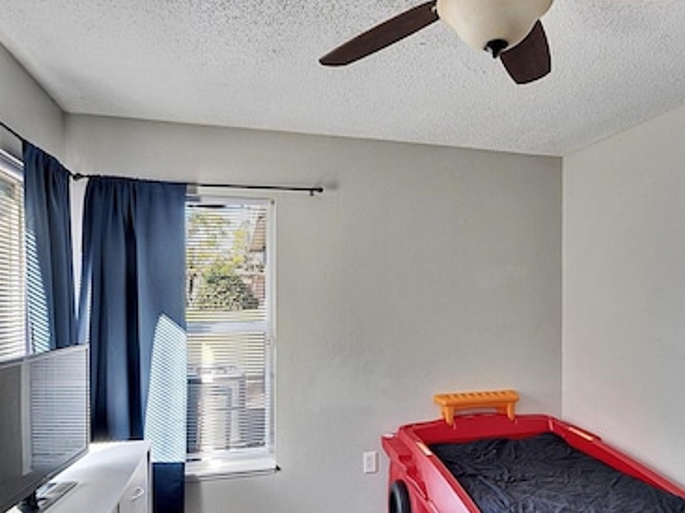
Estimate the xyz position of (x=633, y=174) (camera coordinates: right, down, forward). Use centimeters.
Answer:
(168, -47, 286)

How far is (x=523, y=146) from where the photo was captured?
335 centimetres

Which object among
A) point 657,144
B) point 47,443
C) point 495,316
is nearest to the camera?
point 47,443

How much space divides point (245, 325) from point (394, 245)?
1.03m

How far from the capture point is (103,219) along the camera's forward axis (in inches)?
115

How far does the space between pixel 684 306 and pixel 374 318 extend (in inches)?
67.7

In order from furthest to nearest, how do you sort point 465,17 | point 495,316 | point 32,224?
point 495,316, point 32,224, point 465,17

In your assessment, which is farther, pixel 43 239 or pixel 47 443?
pixel 43 239

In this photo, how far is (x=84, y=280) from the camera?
2872mm

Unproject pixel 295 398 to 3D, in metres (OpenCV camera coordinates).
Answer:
(-0.27, 0.86, 3.10)

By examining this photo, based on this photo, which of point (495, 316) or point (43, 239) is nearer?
point (43, 239)

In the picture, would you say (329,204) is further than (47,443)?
Yes

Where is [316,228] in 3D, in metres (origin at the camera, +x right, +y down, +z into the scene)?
(-0.14, -0.16, 3.19)

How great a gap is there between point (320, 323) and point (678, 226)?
204cm

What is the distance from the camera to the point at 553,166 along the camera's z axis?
3549mm

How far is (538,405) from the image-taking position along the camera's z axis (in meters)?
3.38

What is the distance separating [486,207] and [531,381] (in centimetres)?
122

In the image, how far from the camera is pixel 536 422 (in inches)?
125

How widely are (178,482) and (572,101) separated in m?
2.88

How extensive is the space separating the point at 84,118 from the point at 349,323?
5.98 ft

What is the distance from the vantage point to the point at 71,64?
7.91 feet

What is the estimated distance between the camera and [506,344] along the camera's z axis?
337 cm

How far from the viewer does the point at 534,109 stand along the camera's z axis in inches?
106
